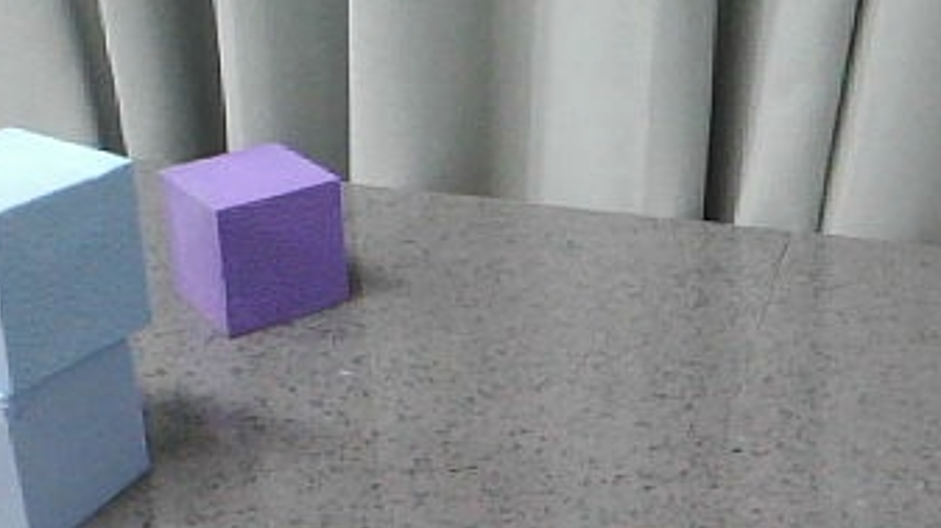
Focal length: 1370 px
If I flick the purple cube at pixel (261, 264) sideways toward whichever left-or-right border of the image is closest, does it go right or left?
left
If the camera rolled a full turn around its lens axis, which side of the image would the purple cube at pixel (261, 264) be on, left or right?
left
